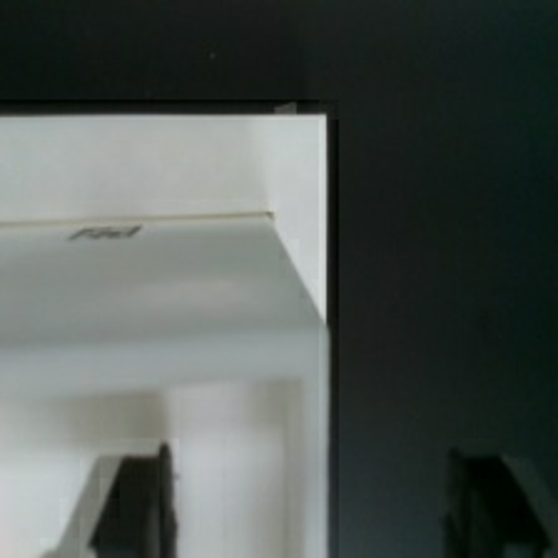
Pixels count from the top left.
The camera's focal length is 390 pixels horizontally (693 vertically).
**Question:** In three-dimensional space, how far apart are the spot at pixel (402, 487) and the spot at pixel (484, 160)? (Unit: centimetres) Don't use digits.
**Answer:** Ten centimetres.

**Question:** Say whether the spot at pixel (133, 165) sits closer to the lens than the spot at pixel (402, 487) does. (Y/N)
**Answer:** Y.

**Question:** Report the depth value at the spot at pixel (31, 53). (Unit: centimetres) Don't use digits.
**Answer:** Sixteen centimetres.

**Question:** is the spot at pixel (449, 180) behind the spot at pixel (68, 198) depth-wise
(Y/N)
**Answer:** Y.

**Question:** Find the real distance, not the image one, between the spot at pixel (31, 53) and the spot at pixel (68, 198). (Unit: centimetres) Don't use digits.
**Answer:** Five centimetres.

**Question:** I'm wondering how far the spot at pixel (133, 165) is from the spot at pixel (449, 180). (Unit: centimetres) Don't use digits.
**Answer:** Fourteen centimetres.

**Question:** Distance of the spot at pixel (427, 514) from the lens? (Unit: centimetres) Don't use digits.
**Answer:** Twenty centimetres.

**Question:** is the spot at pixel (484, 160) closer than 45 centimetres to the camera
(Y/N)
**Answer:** Y.

